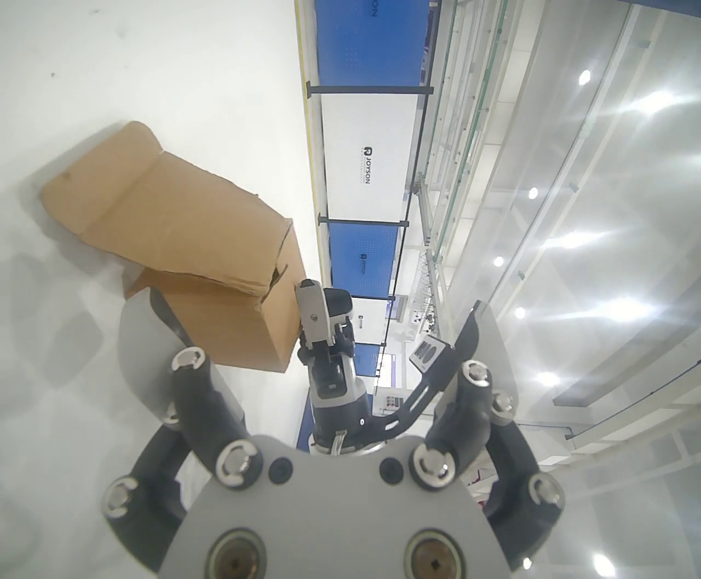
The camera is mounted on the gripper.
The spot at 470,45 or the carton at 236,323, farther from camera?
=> spot at 470,45
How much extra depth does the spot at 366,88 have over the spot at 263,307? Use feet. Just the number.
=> 7.4
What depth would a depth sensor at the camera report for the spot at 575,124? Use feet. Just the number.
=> 11.9
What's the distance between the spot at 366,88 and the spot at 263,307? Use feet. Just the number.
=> 9.7
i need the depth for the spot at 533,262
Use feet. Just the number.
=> 16.0
